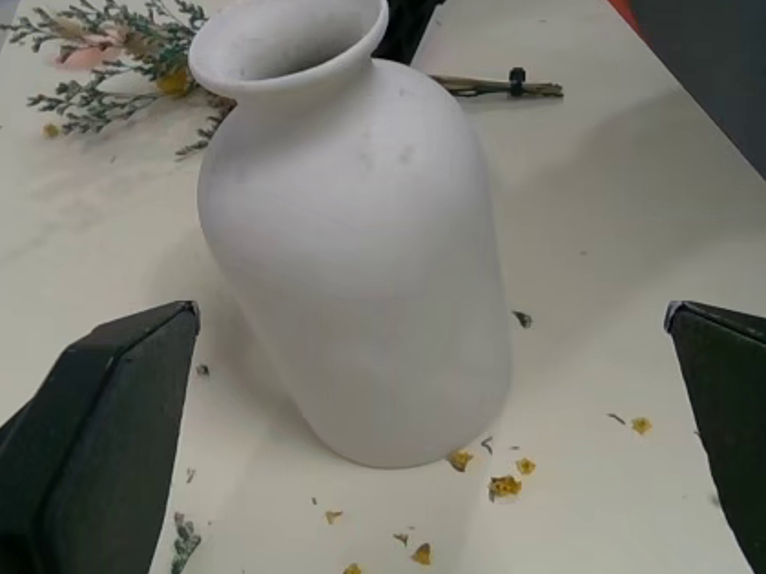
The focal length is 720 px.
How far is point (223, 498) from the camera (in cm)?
23.6
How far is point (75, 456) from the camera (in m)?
0.064
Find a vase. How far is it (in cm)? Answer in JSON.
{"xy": [347, 221], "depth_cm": 16.0}
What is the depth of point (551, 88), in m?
0.339
